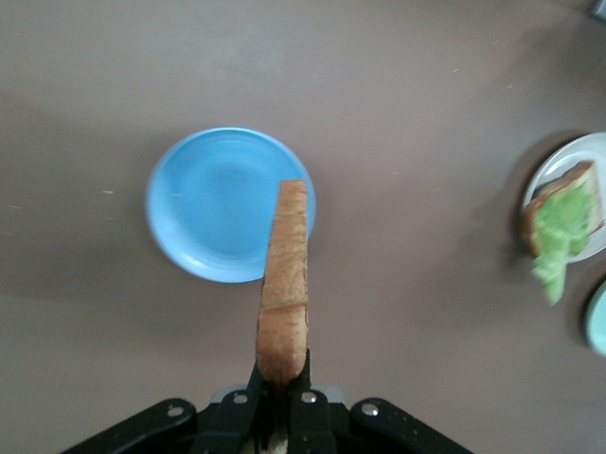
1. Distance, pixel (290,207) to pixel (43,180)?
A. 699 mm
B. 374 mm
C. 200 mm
B. 374 mm
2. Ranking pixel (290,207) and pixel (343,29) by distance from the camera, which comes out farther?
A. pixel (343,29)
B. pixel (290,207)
A. pixel (343,29)
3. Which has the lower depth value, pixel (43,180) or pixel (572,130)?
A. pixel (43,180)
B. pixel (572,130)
A. pixel (43,180)
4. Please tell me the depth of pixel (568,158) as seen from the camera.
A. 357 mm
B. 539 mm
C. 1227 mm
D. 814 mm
B. 539 mm
